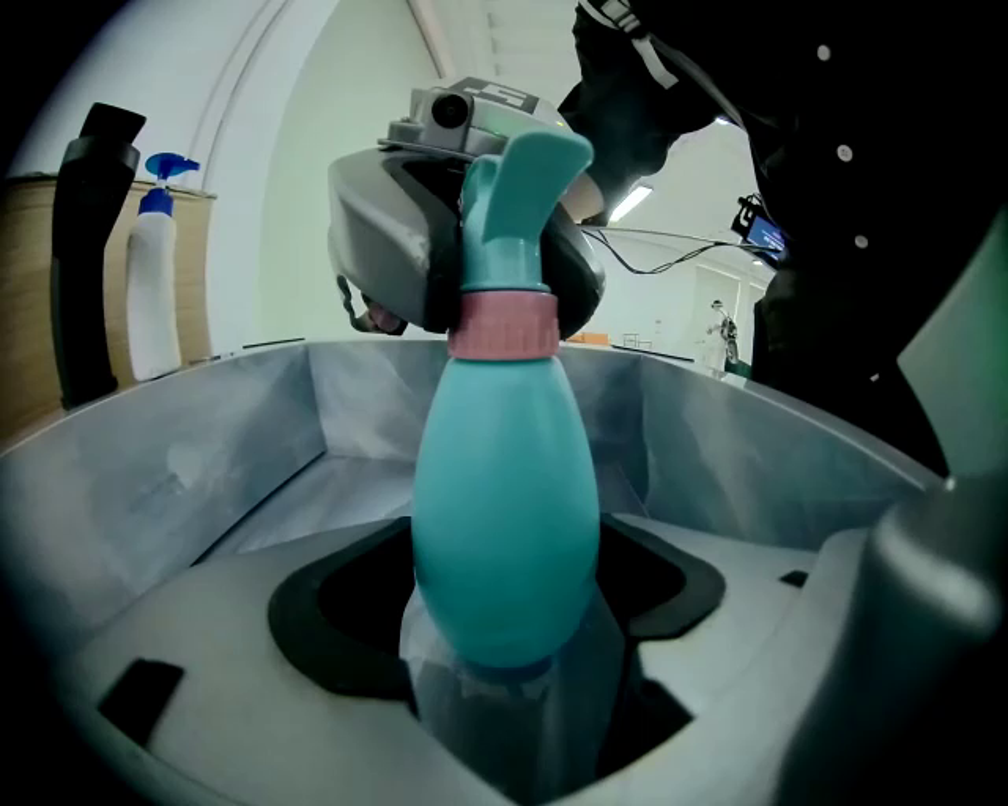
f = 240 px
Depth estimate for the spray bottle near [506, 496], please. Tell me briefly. Measured from the camera, the spray bottle near [506, 496] is 4.5 centimeters away.
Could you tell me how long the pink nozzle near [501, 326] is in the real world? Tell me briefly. The actual length of the pink nozzle near [501, 326] is close to 2.0 centimeters.
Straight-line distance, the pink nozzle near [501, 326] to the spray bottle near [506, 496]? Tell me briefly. Between the pink nozzle near [501, 326] and the spray bottle near [506, 496], the distance is 3.3 centimeters.
